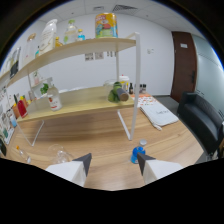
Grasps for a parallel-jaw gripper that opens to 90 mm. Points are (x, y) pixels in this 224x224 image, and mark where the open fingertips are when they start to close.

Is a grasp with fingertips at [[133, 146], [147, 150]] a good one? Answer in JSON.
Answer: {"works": true}

